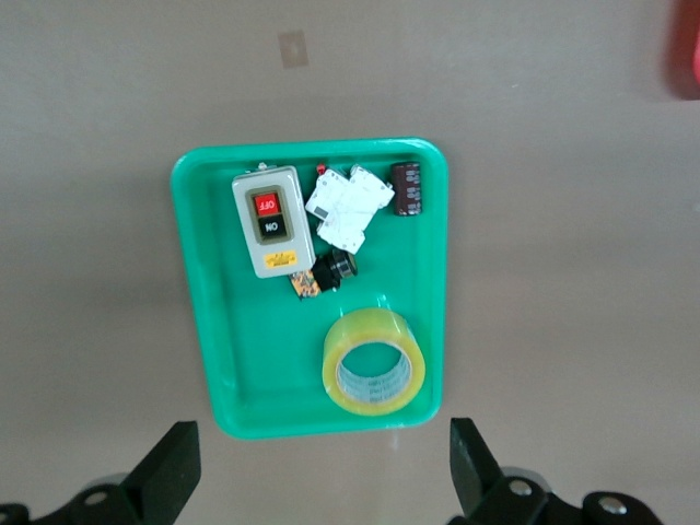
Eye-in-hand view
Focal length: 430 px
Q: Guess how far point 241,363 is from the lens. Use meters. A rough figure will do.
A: About 0.49 meters.
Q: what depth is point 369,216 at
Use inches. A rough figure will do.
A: 16 inches.
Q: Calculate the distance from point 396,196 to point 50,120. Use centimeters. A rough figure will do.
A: Around 33 centimeters.
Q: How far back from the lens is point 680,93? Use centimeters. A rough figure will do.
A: The depth is 42 centimeters.
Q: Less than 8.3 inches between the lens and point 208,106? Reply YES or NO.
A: NO
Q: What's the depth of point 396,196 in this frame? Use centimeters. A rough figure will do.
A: 42 centimeters.
